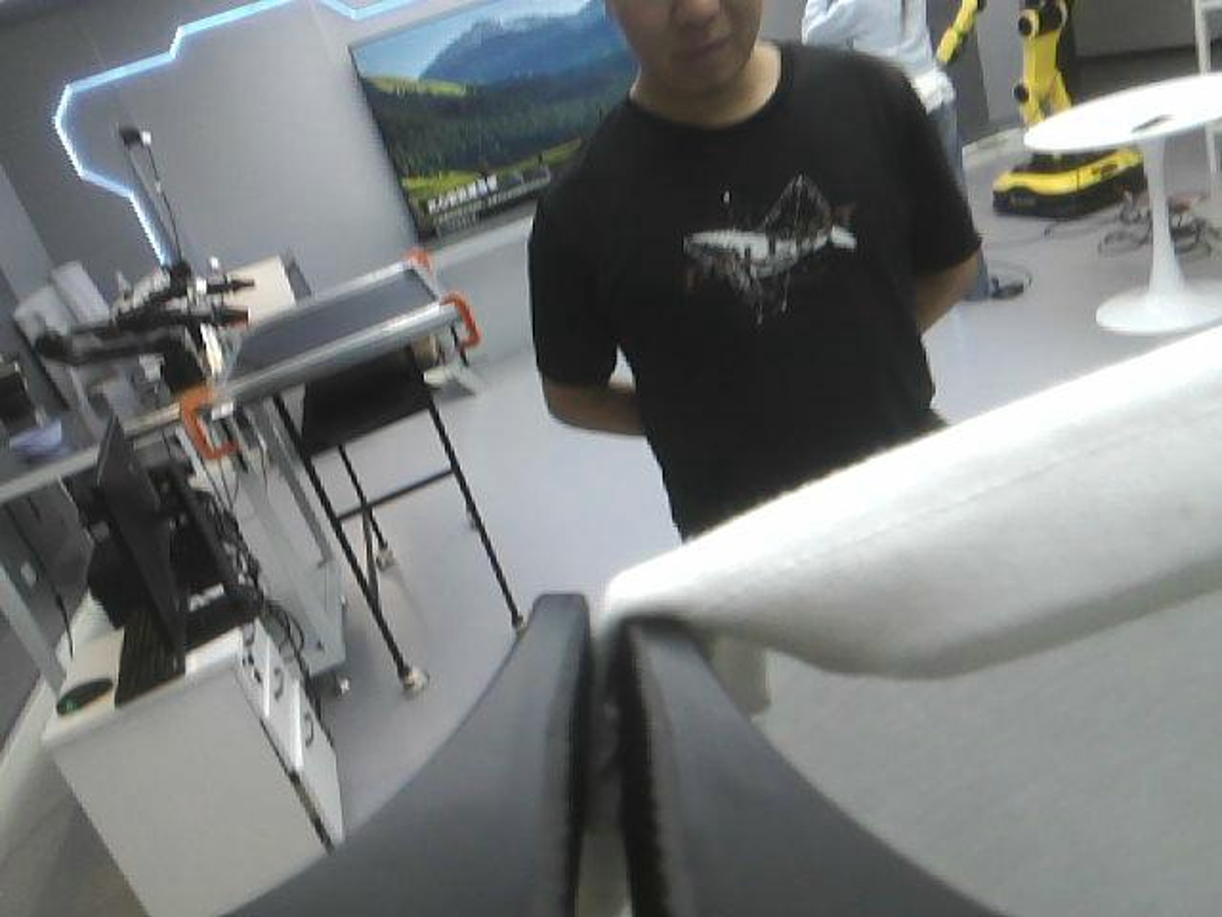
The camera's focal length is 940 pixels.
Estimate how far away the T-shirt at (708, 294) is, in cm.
100.0
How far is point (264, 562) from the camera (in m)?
2.666
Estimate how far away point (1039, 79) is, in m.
4.842
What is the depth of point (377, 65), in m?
4.438
